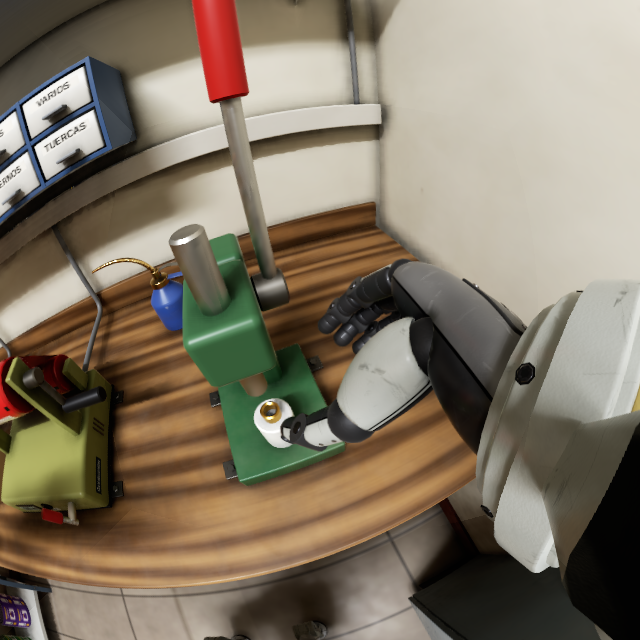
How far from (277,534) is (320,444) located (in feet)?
0.872

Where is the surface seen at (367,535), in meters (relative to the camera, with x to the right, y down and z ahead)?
(0.056, 0.252, 0.253)

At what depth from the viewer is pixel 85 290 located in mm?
536

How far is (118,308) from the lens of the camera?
0.599 meters

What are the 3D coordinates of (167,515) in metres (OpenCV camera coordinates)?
(-0.209, 0.267, 0.273)

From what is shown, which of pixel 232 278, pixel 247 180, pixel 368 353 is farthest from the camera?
pixel 232 278

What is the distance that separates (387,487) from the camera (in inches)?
11.55

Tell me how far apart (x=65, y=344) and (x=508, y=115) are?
1073mm

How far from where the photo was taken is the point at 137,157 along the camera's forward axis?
1.268ft

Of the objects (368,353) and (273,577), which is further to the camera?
(273,577)

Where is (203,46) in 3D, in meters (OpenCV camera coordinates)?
(-0.068, -0.159, 0.094)

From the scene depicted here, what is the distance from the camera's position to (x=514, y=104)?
239 mm

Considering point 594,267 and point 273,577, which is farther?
point 273,577

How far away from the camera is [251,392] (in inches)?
10.09

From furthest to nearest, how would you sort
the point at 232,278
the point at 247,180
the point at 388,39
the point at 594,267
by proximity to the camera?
the point at 388,39, the point at 594,267, the point at 232,278, the point at 247,180

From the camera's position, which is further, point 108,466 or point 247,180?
point 108,466

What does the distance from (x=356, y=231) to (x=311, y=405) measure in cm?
52.6

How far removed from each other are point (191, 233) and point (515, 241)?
450 millimetres

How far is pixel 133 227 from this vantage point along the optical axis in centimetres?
50.8

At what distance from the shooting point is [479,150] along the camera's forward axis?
34.5 centimetres

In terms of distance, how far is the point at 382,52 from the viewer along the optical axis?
0.402 m

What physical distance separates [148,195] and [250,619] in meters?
1.473

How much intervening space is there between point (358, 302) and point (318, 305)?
15.05 inches
